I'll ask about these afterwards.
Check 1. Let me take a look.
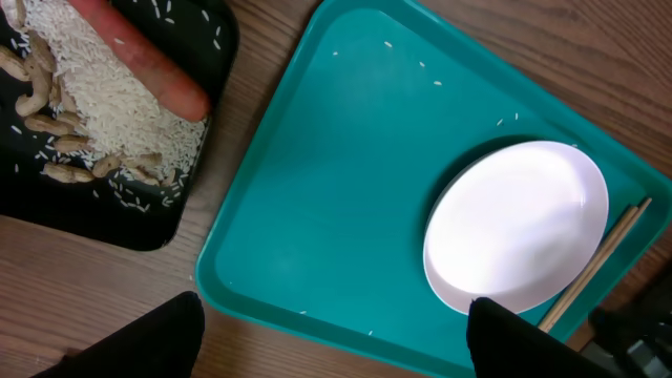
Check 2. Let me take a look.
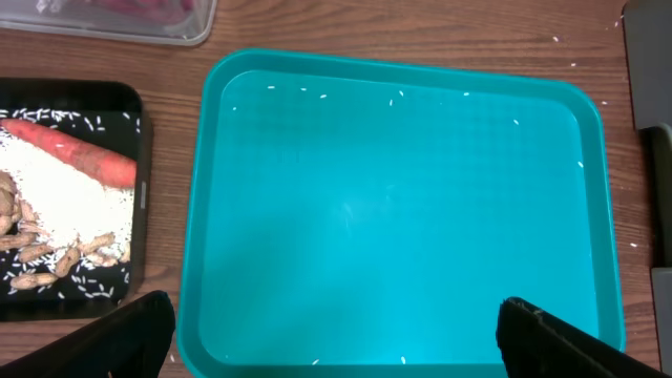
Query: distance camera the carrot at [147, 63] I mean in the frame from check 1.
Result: 21.6 cm
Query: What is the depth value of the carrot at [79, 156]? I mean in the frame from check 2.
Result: 27.5 cm
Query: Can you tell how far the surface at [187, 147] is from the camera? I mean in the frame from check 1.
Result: 26.0 cm
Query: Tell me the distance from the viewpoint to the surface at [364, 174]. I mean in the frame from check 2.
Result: 33.4 cm
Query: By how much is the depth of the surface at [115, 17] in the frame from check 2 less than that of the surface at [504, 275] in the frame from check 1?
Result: 6.1 cm
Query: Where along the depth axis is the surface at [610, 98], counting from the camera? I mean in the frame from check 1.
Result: 30.8 cm
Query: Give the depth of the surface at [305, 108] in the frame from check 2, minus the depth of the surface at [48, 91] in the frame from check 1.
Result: 11.0 cm
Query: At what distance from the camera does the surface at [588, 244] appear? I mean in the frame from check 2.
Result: 35.1 cm
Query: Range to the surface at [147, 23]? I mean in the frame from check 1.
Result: 23.0 cm
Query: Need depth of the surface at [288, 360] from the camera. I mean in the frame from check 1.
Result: 36.5 cm
